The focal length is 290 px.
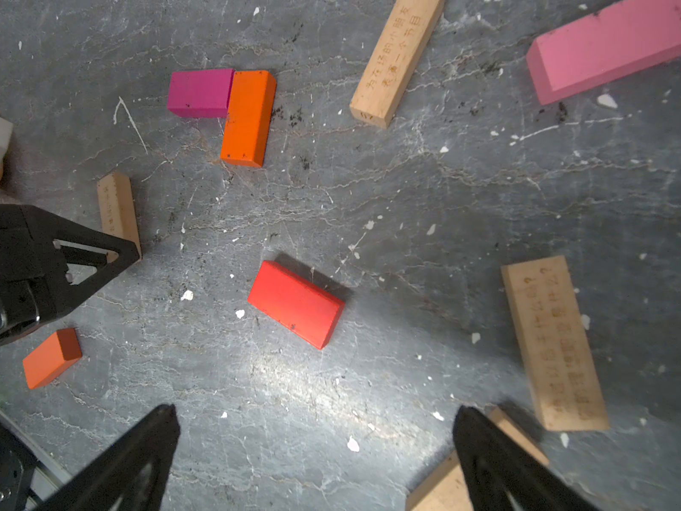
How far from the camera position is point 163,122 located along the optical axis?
0.240 m

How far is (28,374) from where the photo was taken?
25.4 centimetres

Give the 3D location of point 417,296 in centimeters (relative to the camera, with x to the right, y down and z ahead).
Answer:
(4.6, 2.3, 17.7)

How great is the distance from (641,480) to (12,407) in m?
0.516

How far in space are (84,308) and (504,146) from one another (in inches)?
14.35

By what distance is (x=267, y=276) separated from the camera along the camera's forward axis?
7.42 inches

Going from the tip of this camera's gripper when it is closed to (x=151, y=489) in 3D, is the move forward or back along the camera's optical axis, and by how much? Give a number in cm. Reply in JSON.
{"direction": "back", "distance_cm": 3.1}

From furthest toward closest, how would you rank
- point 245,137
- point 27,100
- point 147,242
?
point 27,100 → point 147,242 → point 245,137

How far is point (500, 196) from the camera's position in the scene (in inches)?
6.60

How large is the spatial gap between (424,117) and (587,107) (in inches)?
3.17

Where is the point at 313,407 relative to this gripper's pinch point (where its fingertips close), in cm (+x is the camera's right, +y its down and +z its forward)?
(-1.2, 4.4, 9.6)

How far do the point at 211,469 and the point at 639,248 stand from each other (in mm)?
294

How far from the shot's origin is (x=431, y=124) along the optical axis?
0.589ft

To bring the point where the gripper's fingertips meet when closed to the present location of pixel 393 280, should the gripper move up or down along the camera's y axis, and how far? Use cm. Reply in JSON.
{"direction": "up", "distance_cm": 3.6}

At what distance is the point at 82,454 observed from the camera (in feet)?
0.814

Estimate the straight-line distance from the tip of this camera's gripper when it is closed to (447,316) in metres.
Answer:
0.104

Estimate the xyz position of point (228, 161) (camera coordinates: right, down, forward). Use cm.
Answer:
(-8.4, -6.5, 20.7)

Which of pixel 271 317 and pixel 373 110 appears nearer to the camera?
pixel 373 110

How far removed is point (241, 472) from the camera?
20.3 centimetres

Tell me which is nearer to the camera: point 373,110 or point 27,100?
point 373,110

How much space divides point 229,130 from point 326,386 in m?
0.181

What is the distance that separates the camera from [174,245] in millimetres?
230

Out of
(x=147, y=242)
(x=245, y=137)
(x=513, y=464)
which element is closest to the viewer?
(x=513, y=464)

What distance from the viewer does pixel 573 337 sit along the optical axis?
14.4cm

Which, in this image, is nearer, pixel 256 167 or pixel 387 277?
pixel 387 277

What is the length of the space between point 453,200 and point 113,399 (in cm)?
31.5

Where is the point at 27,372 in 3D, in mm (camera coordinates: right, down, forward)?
(-303, 106, 255)
